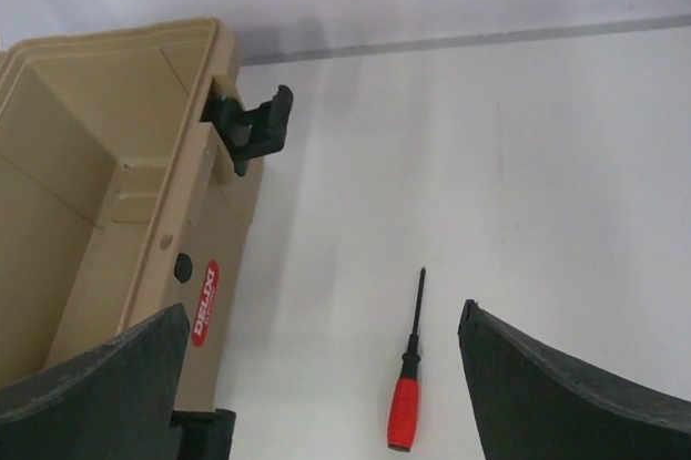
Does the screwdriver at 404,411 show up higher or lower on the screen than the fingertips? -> In the image, the screwdriver at 404,411 appears lower than the fingertips.
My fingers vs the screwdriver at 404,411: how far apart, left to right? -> My estimate is 6.3 cm right.
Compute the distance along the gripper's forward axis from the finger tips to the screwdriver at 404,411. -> Around 6.7 cm forward.
